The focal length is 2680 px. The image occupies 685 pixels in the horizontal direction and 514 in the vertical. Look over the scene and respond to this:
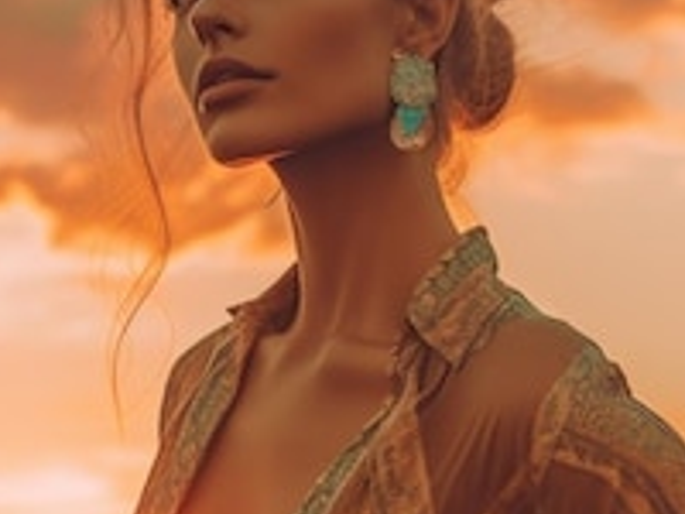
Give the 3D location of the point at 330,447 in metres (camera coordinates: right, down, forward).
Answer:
(-0.01, 0.15, 2.18)

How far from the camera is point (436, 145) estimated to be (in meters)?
2.26

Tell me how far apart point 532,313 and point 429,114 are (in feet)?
0.64

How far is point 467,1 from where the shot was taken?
224cm

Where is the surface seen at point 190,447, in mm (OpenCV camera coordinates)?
(-133, 165, 2321)

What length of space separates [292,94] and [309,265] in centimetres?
19

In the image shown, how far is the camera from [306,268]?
7.50ft

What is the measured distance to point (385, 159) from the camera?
2.22 m

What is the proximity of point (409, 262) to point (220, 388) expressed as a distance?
241mm

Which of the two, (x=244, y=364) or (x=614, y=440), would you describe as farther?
(x=244, y=364)

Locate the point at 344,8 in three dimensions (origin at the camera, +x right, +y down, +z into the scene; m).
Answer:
(0.00, -0.20, 2.16)

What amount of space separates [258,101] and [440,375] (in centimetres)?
27

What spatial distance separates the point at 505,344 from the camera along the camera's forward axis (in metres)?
2.10

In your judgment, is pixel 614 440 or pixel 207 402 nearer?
pixel 614 440

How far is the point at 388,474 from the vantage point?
206 cm

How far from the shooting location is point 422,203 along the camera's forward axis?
223cm

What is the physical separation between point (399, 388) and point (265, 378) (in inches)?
9.2

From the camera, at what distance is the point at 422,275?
2.20 m

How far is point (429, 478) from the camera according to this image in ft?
6.72

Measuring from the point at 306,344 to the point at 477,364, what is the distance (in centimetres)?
25
